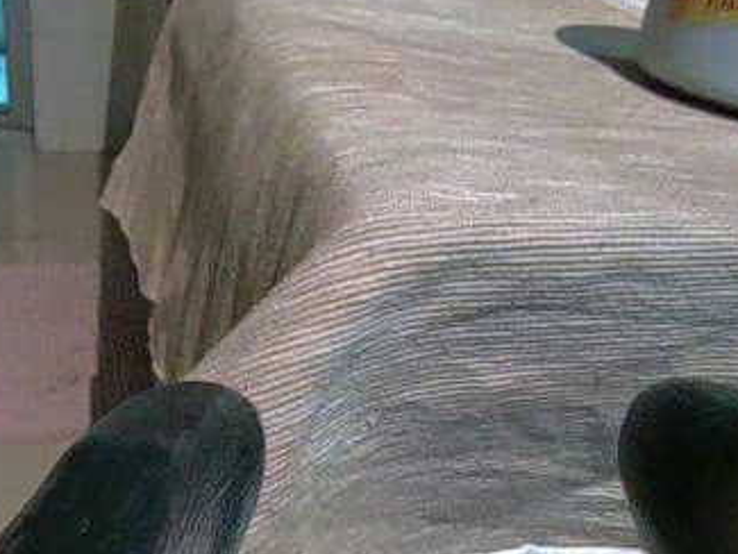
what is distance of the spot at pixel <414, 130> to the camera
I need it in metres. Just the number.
0.218
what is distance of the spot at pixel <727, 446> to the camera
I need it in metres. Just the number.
0.083
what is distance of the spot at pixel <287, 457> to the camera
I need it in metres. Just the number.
0.169
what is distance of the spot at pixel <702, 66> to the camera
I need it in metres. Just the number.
0.272
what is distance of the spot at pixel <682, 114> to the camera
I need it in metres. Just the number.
0.276
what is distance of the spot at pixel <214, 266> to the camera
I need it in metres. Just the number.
0.281
